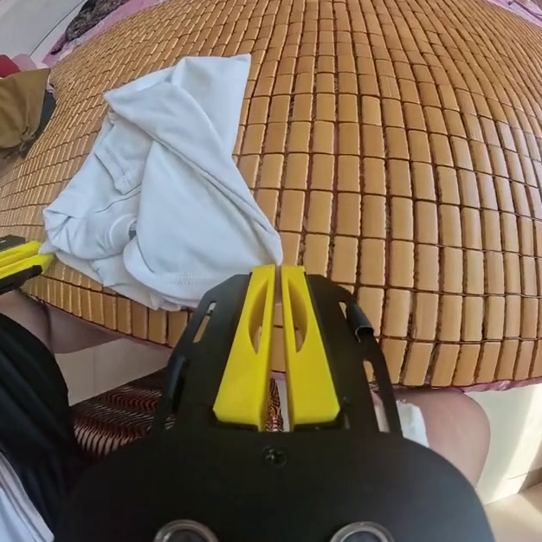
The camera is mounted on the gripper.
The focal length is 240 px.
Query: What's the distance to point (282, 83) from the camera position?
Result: The depth is 214 mm.
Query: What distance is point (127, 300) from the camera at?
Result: Roughly 219 mm.
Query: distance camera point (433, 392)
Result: 167 mm, roughly.
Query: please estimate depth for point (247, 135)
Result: Looks like 212 mm.
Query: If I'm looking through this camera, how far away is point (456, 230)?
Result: Estimated at 162 mm.
